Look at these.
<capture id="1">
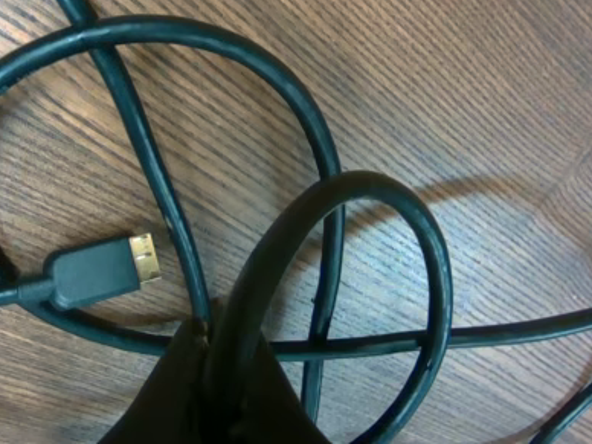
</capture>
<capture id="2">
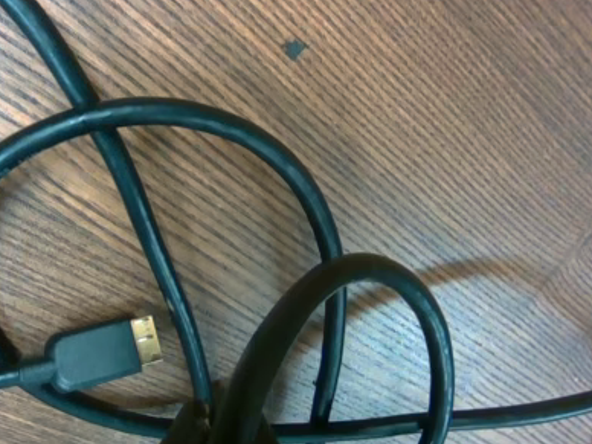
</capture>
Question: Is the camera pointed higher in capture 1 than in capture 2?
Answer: No.

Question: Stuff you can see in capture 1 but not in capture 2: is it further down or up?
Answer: Down.

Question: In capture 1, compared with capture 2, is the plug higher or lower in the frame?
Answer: Higher.

